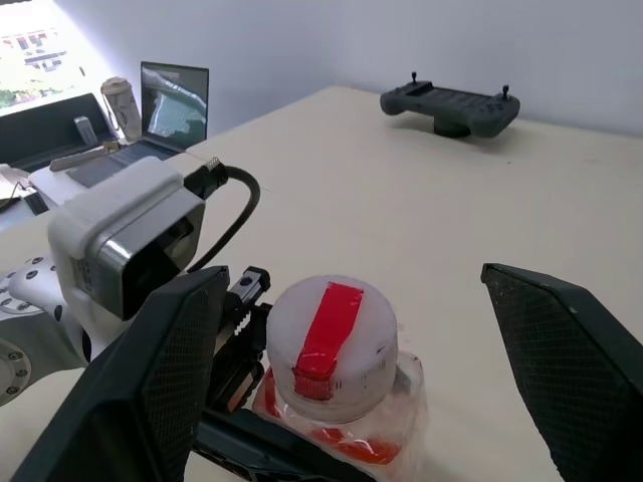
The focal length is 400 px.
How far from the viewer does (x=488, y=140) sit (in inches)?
22.98

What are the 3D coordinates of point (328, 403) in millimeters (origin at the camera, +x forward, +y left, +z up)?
(103, -3, -42)

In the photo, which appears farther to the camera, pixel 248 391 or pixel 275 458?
pixel 248 391

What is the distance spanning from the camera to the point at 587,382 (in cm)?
6.5

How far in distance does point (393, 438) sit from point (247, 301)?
86 mm

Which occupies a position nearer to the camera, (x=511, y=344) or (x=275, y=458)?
(x=511, y=344)

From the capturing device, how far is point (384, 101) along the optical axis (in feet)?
2.072

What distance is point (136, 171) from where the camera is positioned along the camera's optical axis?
13.2 centimetres

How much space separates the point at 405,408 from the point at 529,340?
0.052 meters

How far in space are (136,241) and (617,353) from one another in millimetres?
120

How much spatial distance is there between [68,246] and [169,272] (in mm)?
39

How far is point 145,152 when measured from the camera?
105.9 centimetres

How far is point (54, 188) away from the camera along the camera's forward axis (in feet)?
3.153

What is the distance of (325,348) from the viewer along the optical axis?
0.328 feet

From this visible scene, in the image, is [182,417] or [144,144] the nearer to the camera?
[182,417]

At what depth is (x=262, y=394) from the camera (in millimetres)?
137

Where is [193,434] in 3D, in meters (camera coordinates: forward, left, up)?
(0.077, 0.024, -0.038)

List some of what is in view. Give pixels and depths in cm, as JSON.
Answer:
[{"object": "white cap", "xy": [332, 346], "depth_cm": 10.0}]
